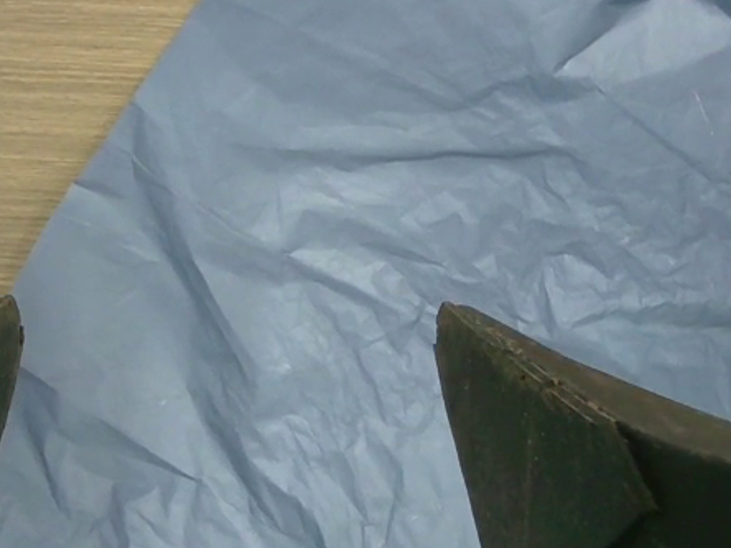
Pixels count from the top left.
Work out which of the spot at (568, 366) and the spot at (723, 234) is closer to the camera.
spot at (568, 366)
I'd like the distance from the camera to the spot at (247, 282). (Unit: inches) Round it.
15
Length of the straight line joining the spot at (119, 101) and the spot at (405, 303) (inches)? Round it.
8
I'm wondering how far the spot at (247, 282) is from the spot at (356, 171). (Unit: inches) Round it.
4
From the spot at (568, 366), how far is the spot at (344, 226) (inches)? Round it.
12
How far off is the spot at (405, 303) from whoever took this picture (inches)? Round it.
16
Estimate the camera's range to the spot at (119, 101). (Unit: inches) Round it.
15
